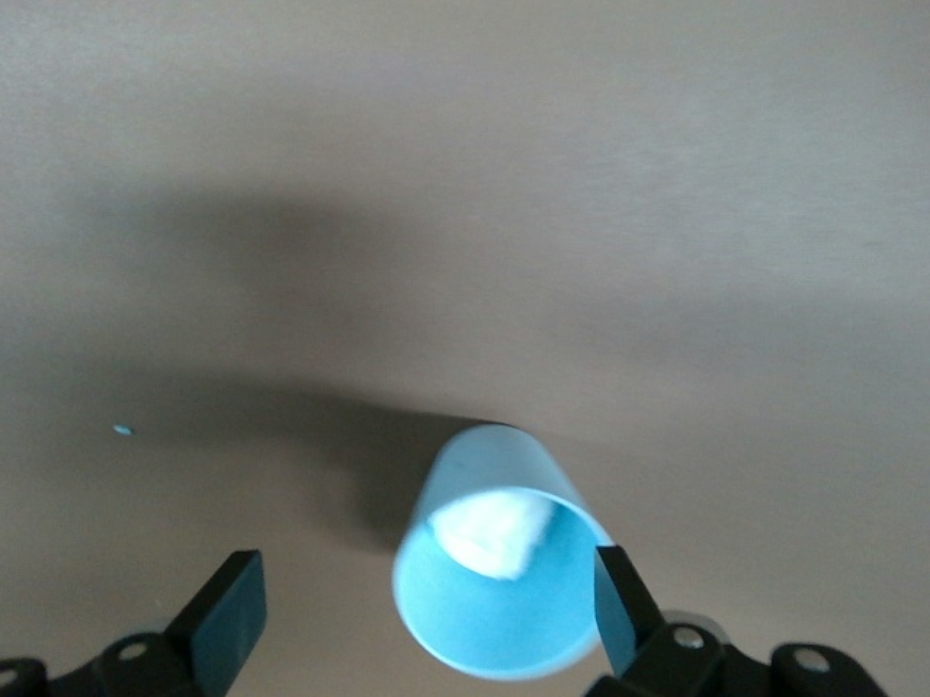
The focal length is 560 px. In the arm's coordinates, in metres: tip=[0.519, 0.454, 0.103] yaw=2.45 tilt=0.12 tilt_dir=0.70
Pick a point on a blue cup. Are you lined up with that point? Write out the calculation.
Blue cup: at (512, 625)
Spot straight below the gripper: (438, 498)
Offset right in the picture ≈ 0.026 m
Offset up in the picture ≈ -0.059 m
Picture right, in the arm's axes = (cos(yaw), sin(yaw)) = (cos(2.45), sin(2.45)) = (-0.770, 0.638)
Picture up, in the arm's axes = (-sin(yaw), cos(yaw)) = (-0.638, -0.770)
Move = offset right · picture right + offset up · picture up = 0.026 · (-0.770, 0.638) + (-0.059) · (-0.638, -0.770) = (0.018, 0.062) m
Target = tip + move = (0.519, 0.454) + (0.018, 0.062) = (0.537, 0.516) m
Distance to move = √(0.018² + 0.062²) = 0.065 m
Lined up (within 0.02 m)? 0.065 ≥ 0.02, so no
